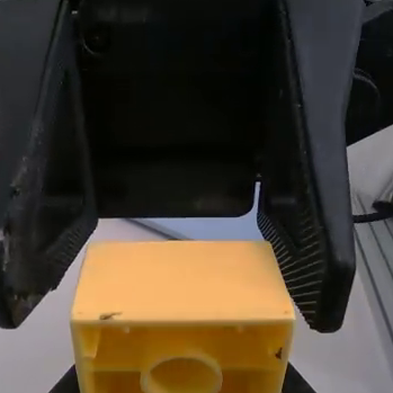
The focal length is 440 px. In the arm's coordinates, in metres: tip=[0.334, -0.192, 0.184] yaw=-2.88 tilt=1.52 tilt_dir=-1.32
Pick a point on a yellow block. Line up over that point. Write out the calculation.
Yellow block: at (185, 280)
Where the gripper would land: (179, 375)
Error right in the image ≈ -0.008 m
Error up in the image ≈ -0.008 m (measured parallel to the ground, though from here the point appears above the landing spot)
Image right, in the arm's axes = (cos(yaw), sin(yaw)) = (cos(-2.88), sin(-2.88)) = (-0.966, -0.259)
Image up, in the arm's axes = (-sin(yaw), cos(yaw)) = (0.259, -0.966)
Move = error right * image right + error up * image up = -0.008 * (-0.966, -0.259) + (-0.008) * (0.259, -0.966) = (0.006, 0.010) m
New position = tip + move = (0.334, -0.192) + (0.006, 0.010) = (0.340, -0.182) m
Distance to move = sqrt(0.006^2 + 0.010^2) = 0.012 m
Already lined up (within 0.02 m)? 0.012 < 0.02, so yes
